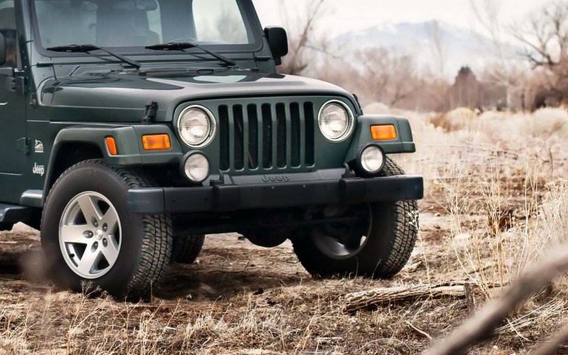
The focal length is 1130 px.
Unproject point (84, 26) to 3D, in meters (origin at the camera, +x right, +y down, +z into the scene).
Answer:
(-1.31, -0.99, 7.39)

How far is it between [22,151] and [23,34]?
2.48 feet

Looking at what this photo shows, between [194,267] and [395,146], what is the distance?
1798 millimetres

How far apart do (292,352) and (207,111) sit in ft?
6.22

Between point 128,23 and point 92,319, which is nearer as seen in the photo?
point 92,319

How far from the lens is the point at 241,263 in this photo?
27.0ft

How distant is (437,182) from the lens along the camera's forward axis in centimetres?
1119

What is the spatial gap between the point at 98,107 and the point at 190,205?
0.91m

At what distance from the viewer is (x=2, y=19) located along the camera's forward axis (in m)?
7.63

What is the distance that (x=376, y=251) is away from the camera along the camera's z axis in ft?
23.6

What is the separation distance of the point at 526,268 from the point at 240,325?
5.19 feet

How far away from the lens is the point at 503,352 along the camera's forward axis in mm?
4875

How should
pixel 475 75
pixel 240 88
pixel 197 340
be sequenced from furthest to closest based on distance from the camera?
pixel 475 75, pixel 240 88, pixel 197 340

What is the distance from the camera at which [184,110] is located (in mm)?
6383

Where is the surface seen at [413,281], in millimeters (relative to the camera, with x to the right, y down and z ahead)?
(803, 645, 7139)

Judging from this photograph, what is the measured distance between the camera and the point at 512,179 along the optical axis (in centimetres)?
1204

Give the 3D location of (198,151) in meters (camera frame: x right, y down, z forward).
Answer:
(-0.48, -0.15, 6.38)

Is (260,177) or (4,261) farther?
(4,261)

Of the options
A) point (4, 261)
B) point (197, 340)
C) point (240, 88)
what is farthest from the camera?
point (4, 261)

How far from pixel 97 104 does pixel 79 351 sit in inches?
80.9

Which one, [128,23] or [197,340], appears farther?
[128,23]

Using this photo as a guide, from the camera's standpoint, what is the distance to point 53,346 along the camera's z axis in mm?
4998

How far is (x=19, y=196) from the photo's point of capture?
7.38 meters
